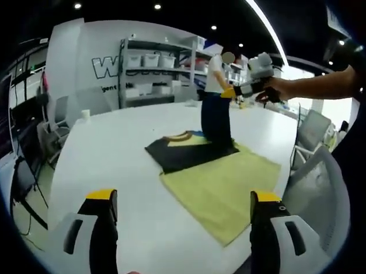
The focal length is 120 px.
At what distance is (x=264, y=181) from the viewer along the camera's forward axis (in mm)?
296

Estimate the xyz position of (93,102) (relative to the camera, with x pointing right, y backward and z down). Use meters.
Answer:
(-0.889, -0.966, -0.338)

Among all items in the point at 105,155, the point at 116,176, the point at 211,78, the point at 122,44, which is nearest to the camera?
the point at 116,176

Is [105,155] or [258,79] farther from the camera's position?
[105,155]

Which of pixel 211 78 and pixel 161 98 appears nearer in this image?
pixel 211 78

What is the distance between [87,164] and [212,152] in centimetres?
44.7

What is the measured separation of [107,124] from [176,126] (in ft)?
1.395

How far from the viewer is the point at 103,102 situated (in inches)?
44.60

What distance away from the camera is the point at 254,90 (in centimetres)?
28.8

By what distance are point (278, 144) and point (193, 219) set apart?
59.8 centimetres

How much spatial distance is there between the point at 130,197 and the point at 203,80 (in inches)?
151.42

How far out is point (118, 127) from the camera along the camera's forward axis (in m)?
0.620

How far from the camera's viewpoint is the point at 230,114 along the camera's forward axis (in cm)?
100.0

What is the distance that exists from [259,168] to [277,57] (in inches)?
233.17

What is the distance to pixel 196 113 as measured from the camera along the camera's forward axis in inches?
37.49

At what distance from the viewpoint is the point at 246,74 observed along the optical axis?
4313 millimetres

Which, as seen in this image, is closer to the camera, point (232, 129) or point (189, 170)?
point (189, 170)

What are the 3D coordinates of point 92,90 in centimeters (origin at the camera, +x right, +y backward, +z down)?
(-95.2, -97.9, -48.5)

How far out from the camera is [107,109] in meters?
1.176

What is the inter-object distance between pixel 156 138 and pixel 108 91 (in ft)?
7.720

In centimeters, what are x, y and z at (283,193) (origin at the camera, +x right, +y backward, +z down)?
(28.9, -24.0, 16.2)

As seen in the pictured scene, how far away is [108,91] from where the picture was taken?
212.3 cm

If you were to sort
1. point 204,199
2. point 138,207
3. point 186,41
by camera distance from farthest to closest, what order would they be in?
point 186,41 → point 204,199 → point 138,207
